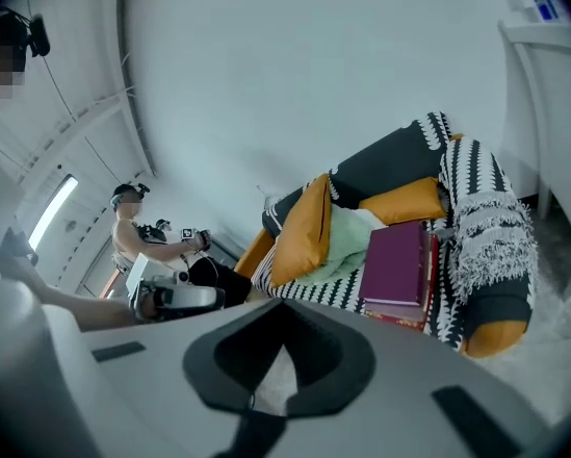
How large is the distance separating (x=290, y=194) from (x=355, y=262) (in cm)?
75.1

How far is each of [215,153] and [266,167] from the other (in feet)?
1.811

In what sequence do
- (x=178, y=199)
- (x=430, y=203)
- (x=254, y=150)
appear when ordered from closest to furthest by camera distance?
1. (x=430, y=203)
2. (x=254, y=150)
3. (x=178, y=199)

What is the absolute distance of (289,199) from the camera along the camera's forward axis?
3.945 ft

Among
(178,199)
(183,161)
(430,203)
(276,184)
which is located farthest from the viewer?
(178,199)

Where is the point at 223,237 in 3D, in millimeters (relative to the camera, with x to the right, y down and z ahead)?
(-1188, 171, 2883)

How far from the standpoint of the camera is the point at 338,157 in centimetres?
74.6

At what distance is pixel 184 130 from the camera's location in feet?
3.896

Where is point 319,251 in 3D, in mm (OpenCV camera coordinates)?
(112, 74, 506)

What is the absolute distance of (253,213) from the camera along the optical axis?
178.0 centimetres

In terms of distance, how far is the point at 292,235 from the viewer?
0.632m

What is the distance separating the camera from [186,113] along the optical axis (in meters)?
1.000

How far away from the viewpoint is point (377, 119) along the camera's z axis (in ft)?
1.662

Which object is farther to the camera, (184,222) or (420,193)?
(184,222)

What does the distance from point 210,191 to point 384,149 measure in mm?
1920

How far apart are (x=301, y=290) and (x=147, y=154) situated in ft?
10.353

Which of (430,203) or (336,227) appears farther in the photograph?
(336,227)

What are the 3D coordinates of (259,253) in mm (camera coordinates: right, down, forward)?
(-267, 252, 1594)

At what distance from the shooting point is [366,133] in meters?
0.577

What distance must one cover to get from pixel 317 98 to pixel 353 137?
239 millimetres

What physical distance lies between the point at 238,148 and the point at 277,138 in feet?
1.251

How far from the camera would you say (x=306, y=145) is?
78.9 cm

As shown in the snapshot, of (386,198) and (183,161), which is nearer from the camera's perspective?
(386,198)
